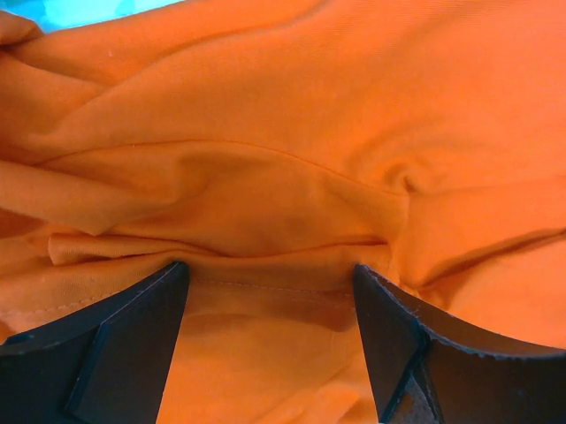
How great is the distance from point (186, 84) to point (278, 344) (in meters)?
0.12

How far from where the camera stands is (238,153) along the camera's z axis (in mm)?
135

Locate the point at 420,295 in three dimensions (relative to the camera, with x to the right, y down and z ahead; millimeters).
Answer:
(68, 41, 176)

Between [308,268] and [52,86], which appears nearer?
[52,86]

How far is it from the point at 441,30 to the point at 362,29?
0.118 ft

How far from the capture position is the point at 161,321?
0.12 meters

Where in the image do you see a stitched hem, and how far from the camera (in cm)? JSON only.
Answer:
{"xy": [265, 287], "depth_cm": 15.4}

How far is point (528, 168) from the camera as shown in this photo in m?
0.16

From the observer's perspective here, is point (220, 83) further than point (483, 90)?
No

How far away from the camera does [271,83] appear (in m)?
0.13

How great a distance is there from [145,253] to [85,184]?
37 mm

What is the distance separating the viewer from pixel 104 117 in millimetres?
115

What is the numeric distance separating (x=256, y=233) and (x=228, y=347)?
5.8 centimetres

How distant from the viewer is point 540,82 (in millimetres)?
152

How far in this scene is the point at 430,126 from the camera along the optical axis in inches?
5.97

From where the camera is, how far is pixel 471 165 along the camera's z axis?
0.521 ft

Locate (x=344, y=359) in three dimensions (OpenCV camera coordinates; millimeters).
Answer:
(27, 71, 169)

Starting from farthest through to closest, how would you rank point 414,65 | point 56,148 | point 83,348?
point 414,65 > point 56,148 > point 83,348
